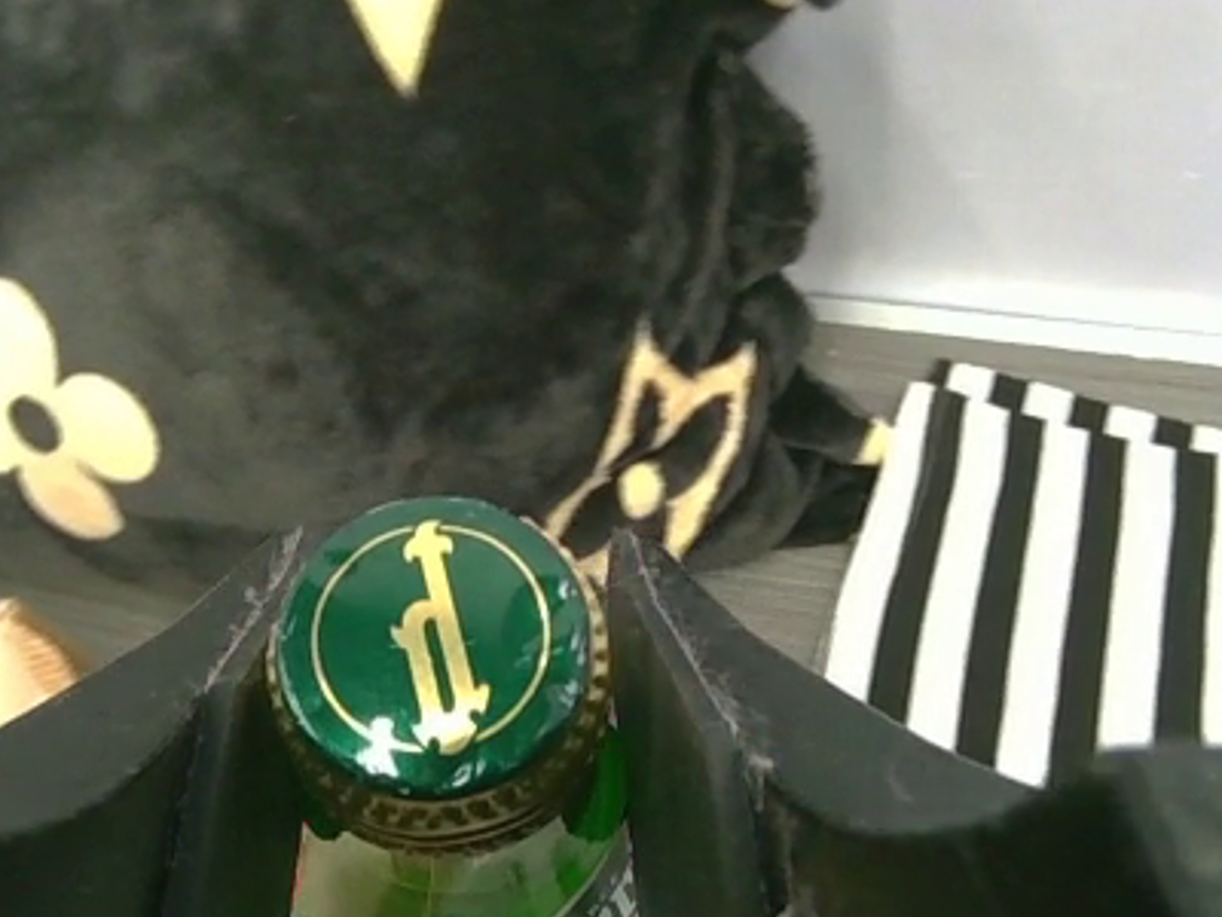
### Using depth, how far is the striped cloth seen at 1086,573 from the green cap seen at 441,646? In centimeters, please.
51.5cm

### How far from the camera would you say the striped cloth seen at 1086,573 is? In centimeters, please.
53.7cm

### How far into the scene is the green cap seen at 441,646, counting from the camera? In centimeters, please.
10.5cm

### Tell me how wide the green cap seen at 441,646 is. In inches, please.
1.1in

